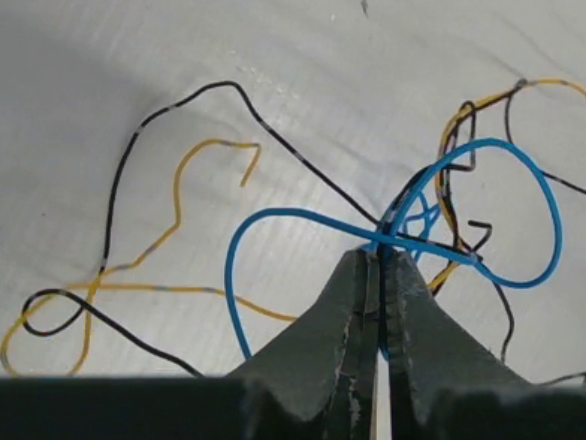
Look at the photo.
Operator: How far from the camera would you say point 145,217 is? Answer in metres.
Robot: 0.231
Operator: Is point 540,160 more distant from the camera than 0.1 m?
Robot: yep
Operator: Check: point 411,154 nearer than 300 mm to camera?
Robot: yep
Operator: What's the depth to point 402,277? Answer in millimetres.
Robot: 118
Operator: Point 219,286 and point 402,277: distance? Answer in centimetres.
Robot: 13.6
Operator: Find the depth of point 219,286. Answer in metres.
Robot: 0.245
